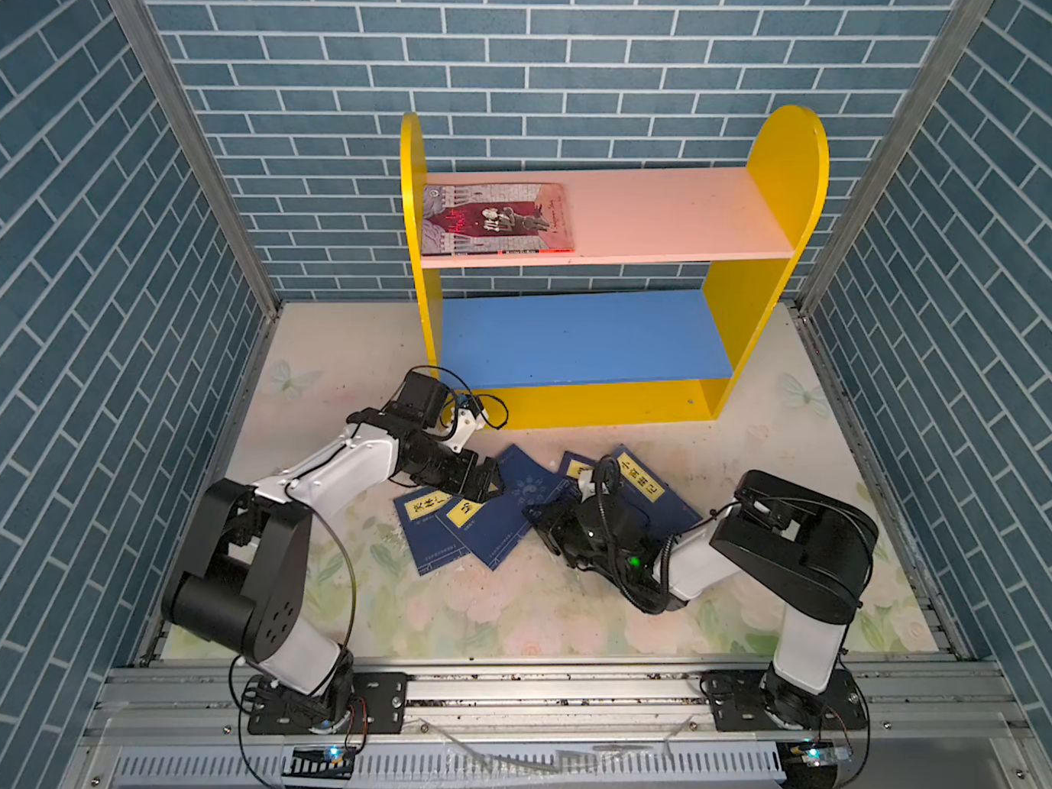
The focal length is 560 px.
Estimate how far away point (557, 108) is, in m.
0.948
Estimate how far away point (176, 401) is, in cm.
94.4
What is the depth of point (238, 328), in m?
1.169
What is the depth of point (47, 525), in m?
0.675
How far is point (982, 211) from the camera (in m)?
0.806
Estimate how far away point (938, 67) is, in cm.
87.2
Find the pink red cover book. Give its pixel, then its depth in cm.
(461, 218), 76.4 cm
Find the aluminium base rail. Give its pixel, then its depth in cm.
(446, 713), 74.9 cm
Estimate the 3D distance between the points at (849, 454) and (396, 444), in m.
0.827
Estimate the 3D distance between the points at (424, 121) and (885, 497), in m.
1.044
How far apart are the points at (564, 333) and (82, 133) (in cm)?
75.2
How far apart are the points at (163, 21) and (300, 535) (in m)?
0.834
